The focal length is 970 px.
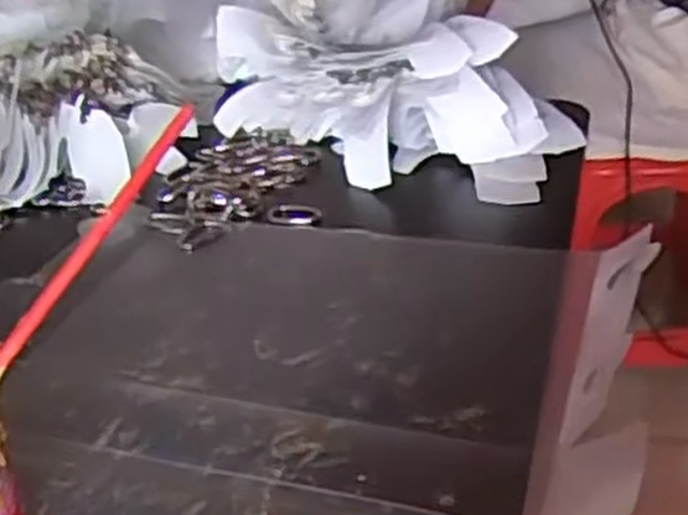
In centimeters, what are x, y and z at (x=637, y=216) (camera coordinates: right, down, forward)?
(50.2, -7.1, 167.6)

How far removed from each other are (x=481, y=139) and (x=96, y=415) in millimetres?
313

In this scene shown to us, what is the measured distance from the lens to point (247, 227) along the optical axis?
60.6 centimetres

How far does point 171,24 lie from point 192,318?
403 millimetres

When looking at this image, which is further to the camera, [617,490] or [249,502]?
[249,502]

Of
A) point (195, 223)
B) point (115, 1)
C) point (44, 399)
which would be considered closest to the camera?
point (44, 399)

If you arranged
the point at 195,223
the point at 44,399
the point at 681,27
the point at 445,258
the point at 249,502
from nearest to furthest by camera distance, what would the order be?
the point at 249,502 → the point at 44,399 → the point at 445,258 → the point at 195,223 → the point at 681,27

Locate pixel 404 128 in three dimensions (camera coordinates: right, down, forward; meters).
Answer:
(0.043, -0.091, 0.683)

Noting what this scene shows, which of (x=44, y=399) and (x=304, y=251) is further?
(x=304, y=251)

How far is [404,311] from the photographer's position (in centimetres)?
50.0

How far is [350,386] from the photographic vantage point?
45.1 centimetres

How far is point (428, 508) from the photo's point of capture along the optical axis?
1.264ft

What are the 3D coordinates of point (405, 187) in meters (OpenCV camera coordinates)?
(0.040, -0.046, 0.632)

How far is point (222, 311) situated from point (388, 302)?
90 mm

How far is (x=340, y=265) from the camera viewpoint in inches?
21.59

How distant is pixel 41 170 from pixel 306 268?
0.733 ft

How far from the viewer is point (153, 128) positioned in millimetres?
669

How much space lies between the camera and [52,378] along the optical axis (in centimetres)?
47.0

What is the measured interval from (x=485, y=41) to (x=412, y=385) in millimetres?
294

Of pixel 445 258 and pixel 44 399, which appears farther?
pixel 445 258

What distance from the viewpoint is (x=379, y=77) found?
675 mm

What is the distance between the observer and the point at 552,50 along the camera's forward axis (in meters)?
1.351

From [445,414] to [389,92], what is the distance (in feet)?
0.973
